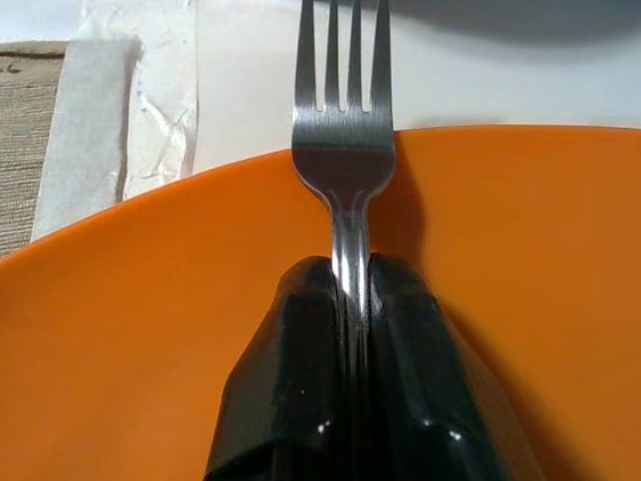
**If I'm looking through this camera, how far away is the spot at pixel <594, 400>?**
Roughly 9.3 centimeters.

**Say which is more distant from the camera: the orange plate seen at <113, 337> or the fork seen at <341, 130>.**
The farther one is the fork.

**What's the range from the camera to the spot at pixel <293, 203>?**
I'd estimate 10.7 centimeters.

**Q: distance between the spot at pixel <215, 449> and the spot at pixel <261, 139>?**
~9.3 centimeters

**The spot at pixel <147, 45>: more than 30 centimeters from the lens or not?**
No.

**what is the distance from camera to the spot at pixel <261, 139> minus the distance to the spot at pixel <245, 362>**
Around 5.9 centimeters, I think.

**Give me the depth of the spot at pixel <471, 259>.**
The depth is 10.4 centimeters.

**I'm wondering how far the fork seen at <341, 130> is from the orange plate seen at <113, 337>.**
Roughly 7.2 centimeters in a straight line.

